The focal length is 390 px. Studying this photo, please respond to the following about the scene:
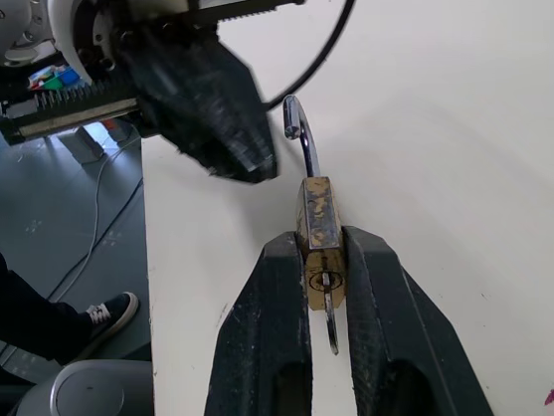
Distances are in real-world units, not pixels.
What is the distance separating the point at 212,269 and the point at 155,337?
4.5 centimetres

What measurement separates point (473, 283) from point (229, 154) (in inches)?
4.79

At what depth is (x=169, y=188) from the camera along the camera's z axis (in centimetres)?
27.1

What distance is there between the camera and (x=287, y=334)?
0.209 ft

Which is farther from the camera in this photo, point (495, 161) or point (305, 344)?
point (495, 161)

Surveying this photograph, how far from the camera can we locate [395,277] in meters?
0.073

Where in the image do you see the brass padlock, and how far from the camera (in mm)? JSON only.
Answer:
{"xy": [318, 212], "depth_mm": 98}

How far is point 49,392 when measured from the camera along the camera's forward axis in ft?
1.152

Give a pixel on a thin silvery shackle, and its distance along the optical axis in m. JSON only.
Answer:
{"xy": [300, 132], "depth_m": 0.113}

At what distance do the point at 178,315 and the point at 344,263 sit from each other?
0.140 m

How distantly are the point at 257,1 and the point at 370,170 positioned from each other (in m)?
0.116

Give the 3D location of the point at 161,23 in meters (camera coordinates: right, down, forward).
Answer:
(-0.039, -0.062, 0.131)

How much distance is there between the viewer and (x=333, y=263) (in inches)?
3.57

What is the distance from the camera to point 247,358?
0.061 m

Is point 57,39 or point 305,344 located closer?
point 305,344

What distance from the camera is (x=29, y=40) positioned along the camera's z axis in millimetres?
177

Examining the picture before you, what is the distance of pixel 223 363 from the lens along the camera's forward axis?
6.2 centimetres

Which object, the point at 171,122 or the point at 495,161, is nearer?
the point at 171,122

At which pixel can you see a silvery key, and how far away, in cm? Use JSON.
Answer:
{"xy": [331, 327], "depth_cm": 10.7}

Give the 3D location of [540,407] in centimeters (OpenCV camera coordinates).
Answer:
(9.1, 6.9, 13.3)
